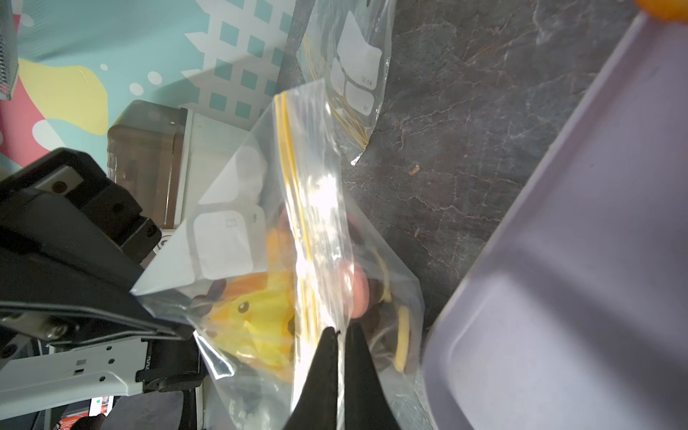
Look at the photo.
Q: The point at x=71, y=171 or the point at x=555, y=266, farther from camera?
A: the point at x=71, y=171
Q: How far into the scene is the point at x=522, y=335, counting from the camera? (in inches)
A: I'd estimate 4.2 in.
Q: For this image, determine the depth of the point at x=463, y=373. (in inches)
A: That's 4.9 in.
